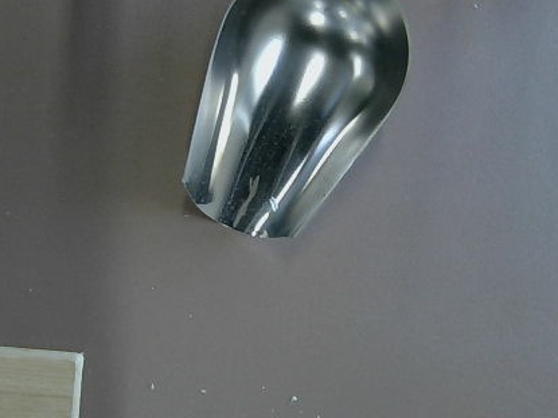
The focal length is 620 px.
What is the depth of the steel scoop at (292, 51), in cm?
31.3
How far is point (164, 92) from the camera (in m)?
0.347
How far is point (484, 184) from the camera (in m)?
0.356
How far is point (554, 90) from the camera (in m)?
0.356
